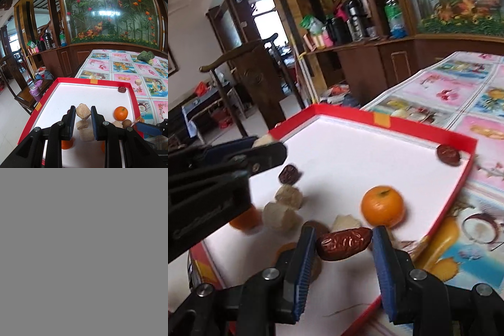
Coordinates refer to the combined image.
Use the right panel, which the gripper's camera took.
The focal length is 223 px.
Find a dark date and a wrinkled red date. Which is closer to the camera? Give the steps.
Dark date: at (289, 174), depth ≈ 24.2 cm
Wrinkled red date: at (344, 244), depth ≈ 11.4 cm
Compare the depths: 11.4 < 24.2
Closer to the camera: wrinkled red date
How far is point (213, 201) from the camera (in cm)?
8.1
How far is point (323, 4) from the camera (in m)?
1.661
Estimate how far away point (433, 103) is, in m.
0.332
